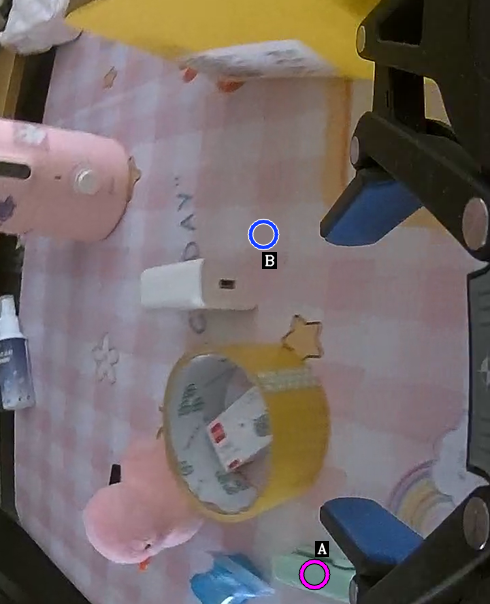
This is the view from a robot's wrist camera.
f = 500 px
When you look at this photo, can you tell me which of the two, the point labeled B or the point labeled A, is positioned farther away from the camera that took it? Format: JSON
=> {"value": "point labeled B"}
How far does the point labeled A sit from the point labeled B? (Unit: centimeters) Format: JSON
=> {"value_cm": 18.2}
